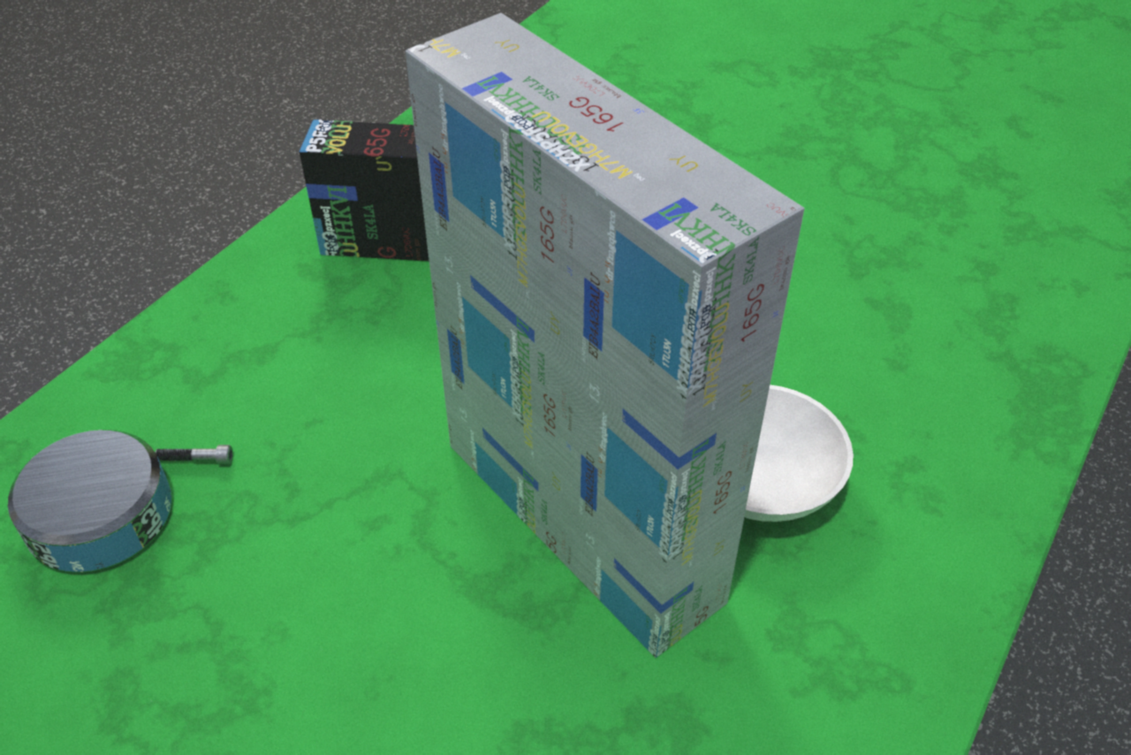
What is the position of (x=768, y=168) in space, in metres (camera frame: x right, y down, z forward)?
(0.167, -0.172, 0.915)

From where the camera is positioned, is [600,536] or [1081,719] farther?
[1081,719]

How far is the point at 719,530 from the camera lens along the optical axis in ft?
1.832

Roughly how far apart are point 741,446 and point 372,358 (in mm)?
329

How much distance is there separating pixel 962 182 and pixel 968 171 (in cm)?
1.8

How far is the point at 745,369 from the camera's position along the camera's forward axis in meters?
0.473

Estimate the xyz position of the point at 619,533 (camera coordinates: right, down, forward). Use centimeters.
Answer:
(2.8, 7.9, 56.5)

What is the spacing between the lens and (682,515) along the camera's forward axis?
1.700 ft

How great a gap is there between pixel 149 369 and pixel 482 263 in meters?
0.324

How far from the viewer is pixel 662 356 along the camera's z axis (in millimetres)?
453

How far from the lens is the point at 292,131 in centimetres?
227.4

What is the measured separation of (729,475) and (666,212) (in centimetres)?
15.5

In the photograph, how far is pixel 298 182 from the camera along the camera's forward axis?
215.4 cm

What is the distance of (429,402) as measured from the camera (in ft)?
2.409

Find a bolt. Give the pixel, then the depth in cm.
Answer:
[198,454], 69.1 cm

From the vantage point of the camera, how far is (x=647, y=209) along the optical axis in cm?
42.4

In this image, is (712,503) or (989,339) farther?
(989,339)

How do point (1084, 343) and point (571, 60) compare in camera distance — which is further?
point (1084, 343)
